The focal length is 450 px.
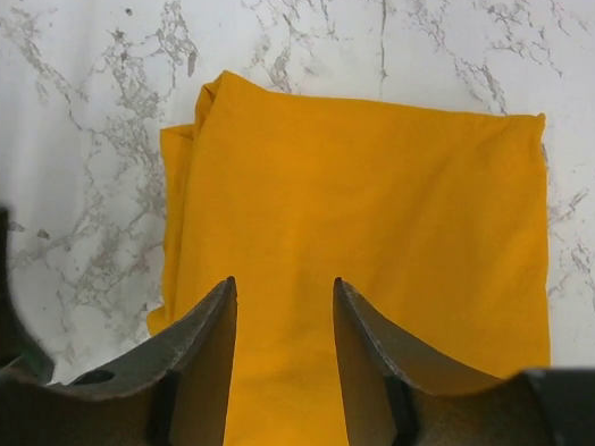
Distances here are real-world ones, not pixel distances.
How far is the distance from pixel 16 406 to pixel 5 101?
33.6 centimetres

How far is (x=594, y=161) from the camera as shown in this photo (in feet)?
1.006

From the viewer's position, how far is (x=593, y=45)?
0.324 meters

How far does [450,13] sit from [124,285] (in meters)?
0.298

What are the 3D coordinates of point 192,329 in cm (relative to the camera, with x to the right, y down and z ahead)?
(-2.4, 2.4, 10.1)

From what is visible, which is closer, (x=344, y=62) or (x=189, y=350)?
(x=189, y=350)

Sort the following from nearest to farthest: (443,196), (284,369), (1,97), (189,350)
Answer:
(189,350), (284,369), (443,196), (1,97)

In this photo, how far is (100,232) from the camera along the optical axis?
28.6 cm

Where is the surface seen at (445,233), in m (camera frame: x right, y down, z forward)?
(0.088, 0.006, 0.265)

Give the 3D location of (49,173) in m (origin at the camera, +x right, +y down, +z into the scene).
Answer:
(-0.166, -0.033, 0.293)

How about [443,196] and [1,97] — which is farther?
[1,97]

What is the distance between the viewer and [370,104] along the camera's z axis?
0.274 meters

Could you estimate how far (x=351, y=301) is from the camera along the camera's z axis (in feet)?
0.408

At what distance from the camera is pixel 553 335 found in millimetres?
282

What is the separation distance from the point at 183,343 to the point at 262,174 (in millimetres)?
174

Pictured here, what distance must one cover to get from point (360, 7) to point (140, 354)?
1.017 feet

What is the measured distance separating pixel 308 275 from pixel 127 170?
0.142 m

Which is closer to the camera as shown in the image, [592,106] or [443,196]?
[443,196]

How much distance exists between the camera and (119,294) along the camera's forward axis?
0.915 feet

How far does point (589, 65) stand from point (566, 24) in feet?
0.116

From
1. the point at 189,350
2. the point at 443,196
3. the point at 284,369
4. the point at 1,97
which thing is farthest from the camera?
the point at 1,97

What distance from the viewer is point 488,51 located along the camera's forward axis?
12.63 inches

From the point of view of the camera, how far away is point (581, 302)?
28.7 cm
